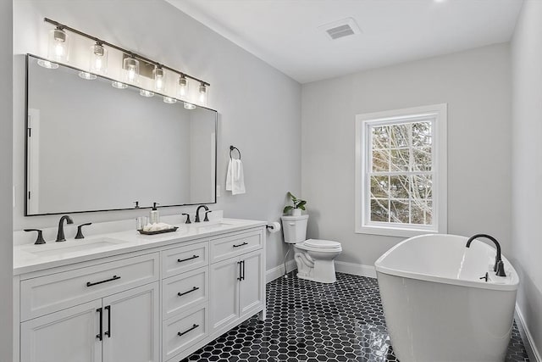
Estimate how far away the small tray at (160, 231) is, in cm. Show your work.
Endpoints: (138, 231), (178, 228)
True size ≈ 26.9 cm
Size in pixels = √((178 − 138)² + (231 − 228)²) = 40 px
Focal length ≈ 320 px
Depth = focal length × true size ÷ size in pixels = 320 × 26.9 ÷ 40 = 215.2 cm
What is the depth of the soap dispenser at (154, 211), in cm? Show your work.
Endpoints: (153, 202), (154, 223)
True size ≈ 15.4 cm
Size in pixels = √((154 − 153)² + (223 − 202)²) = 21 px
Depth = focal length × true size ÷ size in pixels = 320 × 15.4 ÷ 21 = 234.7 cm
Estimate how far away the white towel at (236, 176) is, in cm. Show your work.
Endpoints: (231, 158), (235, 194)
True size ≈ 37.0 cm
Size in pixels = √((235 − 231)² + (194 − 158)²) = 36 px
Depth = focal length × true size ÷ size in pixels = 320 × 37.0 ÷ 36 = 328.9 cm
